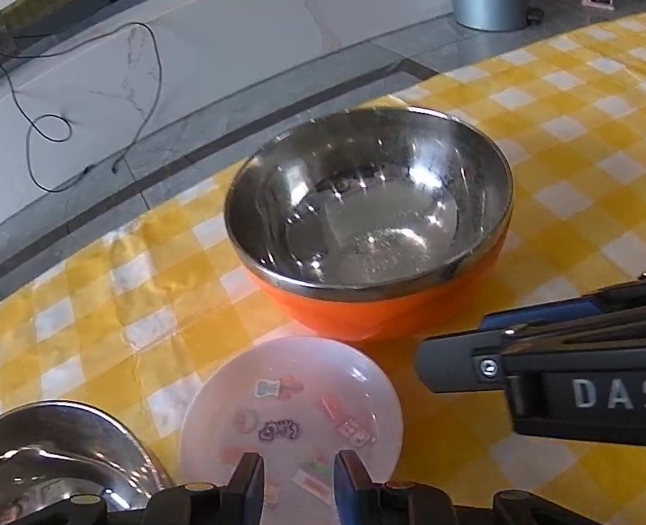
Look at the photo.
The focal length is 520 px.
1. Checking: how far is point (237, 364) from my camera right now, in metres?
0.238 metres.
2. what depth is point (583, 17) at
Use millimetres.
1408 millimetres.
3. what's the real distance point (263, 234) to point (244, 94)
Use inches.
47.9 inches.
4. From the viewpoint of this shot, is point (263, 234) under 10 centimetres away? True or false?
False.
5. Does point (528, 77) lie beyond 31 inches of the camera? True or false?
False.
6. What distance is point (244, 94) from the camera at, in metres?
1.348 metres.
